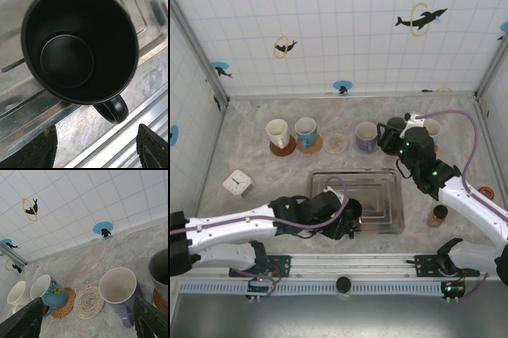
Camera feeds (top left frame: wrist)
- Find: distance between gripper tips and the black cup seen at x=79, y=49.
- Roughly 112 mm
